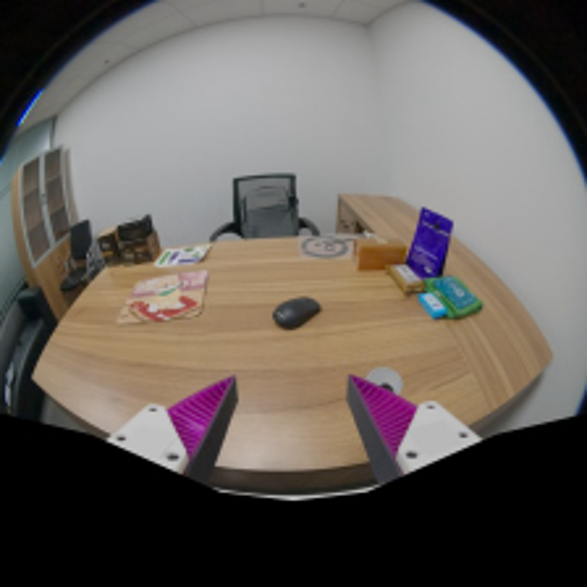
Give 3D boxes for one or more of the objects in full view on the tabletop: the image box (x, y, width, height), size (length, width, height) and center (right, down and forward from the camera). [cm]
black computer mouse: [273, 296, 49, 34]; [9.8, 5.2, 3.2]; [0.7, 4.1, 48.1] cm

